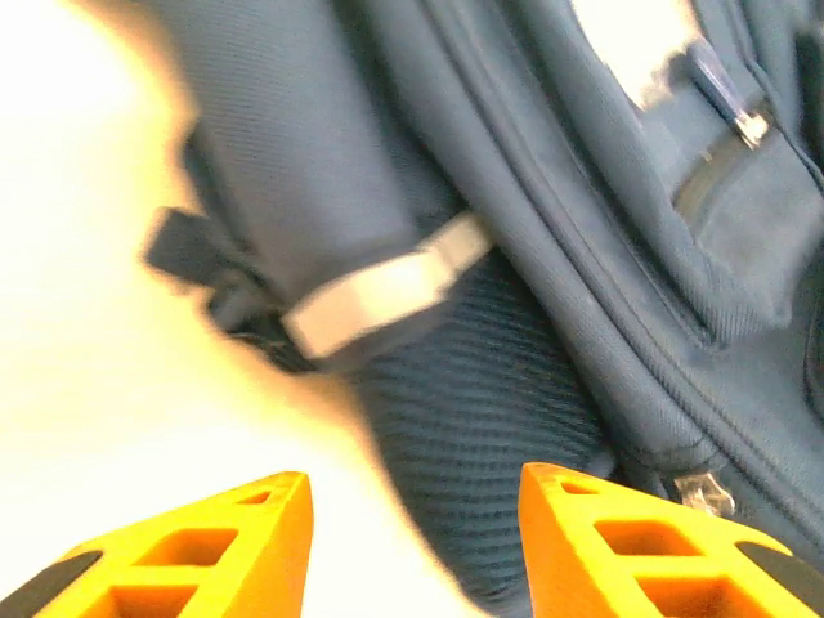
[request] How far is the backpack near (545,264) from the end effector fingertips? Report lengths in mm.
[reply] 71
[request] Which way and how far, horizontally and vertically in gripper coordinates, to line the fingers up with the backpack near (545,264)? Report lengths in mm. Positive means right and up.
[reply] (34, 24)
